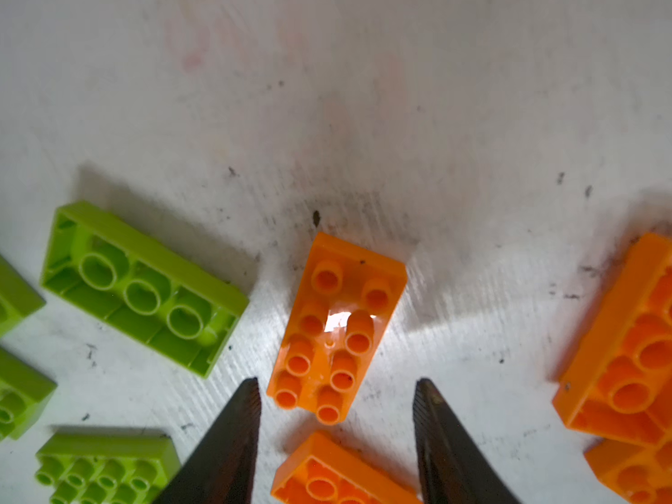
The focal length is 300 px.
<question>If the arm is centered on the lime-green brick at column 112, row 271 and needs to be centered on the studs-up orange brick at column 353, row 282, does it move right or left in the camera view?
A. left B. right</question>
<answer>B.</answer>
<question>Cropping steadily from the left border, which object starts losing pixels first: the studs-up orange brick at column 353, row 282 or the lime-green brick at column 112, row 271?
A. the studs-up orange brick B. the lime-green brick</question>
<answer>B.</answer>
